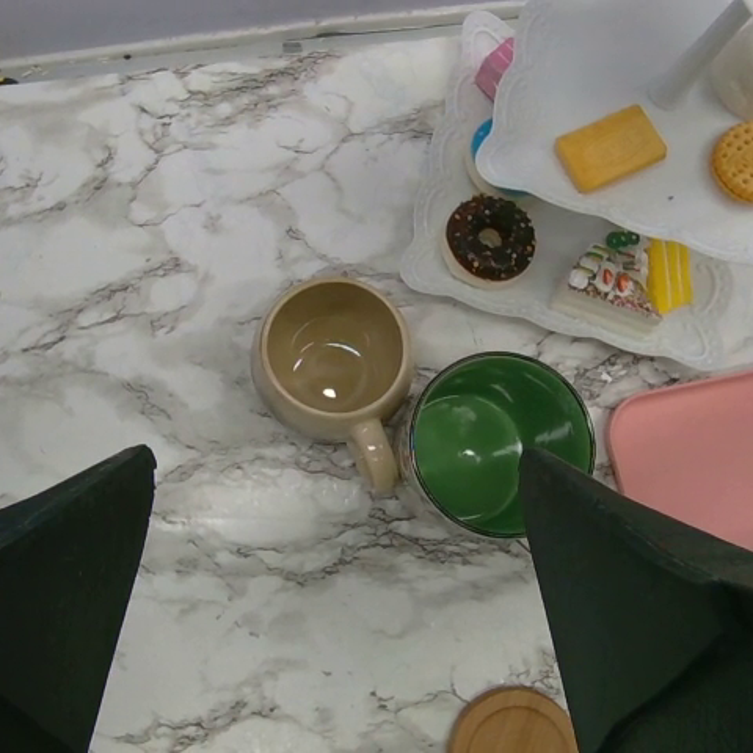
Pushing it toward the image centre, which direction does the green-inside mug at pixel (x=491, y=407) go: left or right?
Left.

If air were blown at the green-inside mug at pixel (x=491, y=407) from the photo's middle outward, which way would the green-inside mug at pixel (x=491, y=407) be pushed, right or left?
Right.

